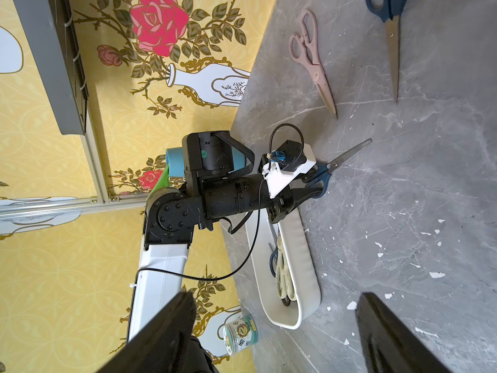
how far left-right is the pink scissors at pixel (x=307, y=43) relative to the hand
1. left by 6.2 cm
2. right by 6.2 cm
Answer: 2.
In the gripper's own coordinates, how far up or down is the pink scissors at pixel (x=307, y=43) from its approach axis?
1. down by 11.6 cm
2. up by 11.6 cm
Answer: 2.
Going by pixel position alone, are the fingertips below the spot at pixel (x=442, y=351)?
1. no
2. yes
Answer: 1.
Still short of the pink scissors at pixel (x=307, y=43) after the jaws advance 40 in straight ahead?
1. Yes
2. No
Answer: 2.
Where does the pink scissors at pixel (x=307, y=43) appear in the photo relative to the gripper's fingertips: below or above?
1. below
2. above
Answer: 2.
